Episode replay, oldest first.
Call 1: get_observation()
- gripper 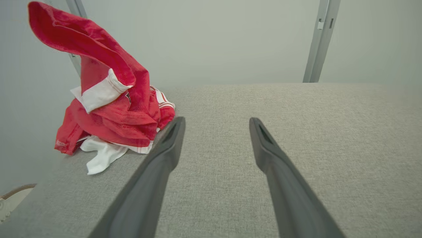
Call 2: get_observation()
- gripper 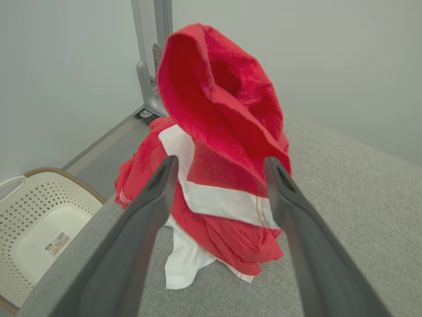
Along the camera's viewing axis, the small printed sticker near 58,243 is 563 millimeters out.
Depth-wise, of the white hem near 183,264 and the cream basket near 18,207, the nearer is the white hem.
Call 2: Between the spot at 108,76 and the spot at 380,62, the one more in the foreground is the spot at 380,62.
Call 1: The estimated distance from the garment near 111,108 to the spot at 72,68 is 652 millimeters.
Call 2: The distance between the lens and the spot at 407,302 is 215 millimeters.
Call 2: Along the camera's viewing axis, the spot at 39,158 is 539 millimeters out.
